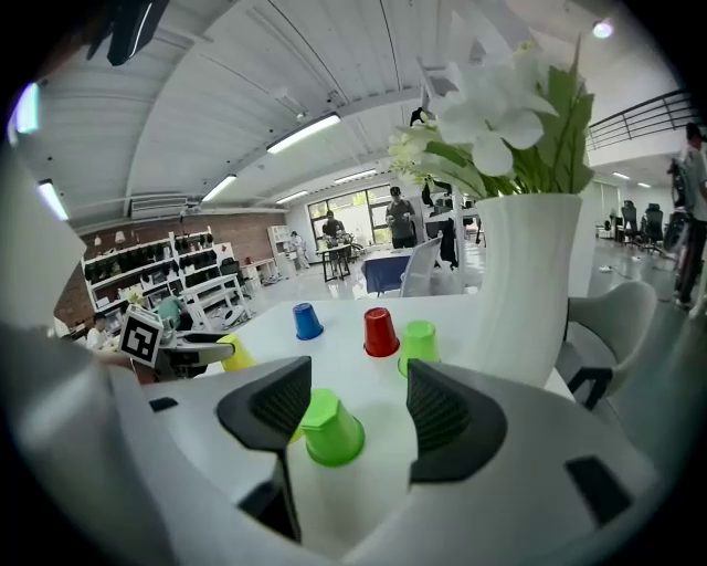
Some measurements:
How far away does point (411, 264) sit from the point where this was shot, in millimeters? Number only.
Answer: 828
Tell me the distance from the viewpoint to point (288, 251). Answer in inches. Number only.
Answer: 212.8
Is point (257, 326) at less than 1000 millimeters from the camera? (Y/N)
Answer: Y.
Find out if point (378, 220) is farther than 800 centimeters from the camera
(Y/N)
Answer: N.
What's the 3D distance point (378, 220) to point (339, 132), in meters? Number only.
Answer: 2.718
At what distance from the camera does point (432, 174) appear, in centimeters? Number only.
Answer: 13.5
